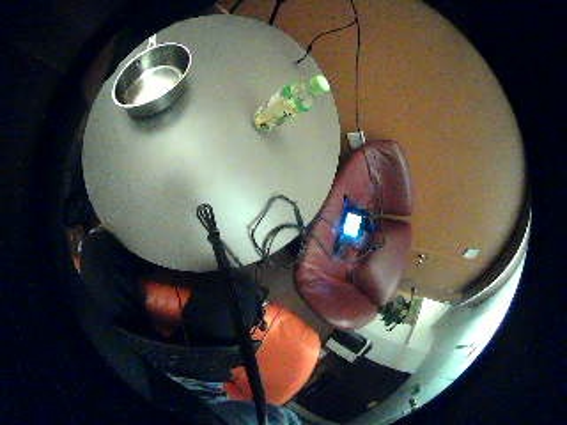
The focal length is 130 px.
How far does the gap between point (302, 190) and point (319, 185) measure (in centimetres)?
8.6

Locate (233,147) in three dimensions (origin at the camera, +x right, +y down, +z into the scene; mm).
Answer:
(-132, -137, 292)

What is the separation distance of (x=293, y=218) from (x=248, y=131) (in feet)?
0.920

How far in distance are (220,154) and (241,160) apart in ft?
0.173

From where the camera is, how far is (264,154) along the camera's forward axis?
341 mm

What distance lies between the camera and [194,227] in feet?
0.852

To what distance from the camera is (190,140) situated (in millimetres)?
236

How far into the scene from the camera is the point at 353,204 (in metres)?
0.580

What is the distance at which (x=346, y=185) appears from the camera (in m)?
0.562

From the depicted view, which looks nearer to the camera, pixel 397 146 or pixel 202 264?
pixel 202 264

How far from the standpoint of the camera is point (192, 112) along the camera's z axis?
0.223 meters

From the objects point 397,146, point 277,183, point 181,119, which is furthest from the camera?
point 397,146

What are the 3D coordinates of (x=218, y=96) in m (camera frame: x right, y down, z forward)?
(-0.170, -0.268, 0.246)

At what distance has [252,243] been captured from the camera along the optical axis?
330 mm

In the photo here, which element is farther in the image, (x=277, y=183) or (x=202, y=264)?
(x=277, y=183)

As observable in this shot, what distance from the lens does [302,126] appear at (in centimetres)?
40.0

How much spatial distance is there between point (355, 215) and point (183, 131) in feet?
2.139

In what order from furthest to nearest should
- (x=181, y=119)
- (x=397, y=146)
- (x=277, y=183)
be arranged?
(x=397, y=146) > (x=277, y=183) > (x=181, y=119)

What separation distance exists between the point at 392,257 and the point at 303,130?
0.726 metres

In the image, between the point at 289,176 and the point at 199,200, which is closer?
the point at 199,200

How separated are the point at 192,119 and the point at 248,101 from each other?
15.3 centimetres

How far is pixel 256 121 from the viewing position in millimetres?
298

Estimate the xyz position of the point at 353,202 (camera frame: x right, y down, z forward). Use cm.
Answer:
(30.4, -0.9, 58.1)
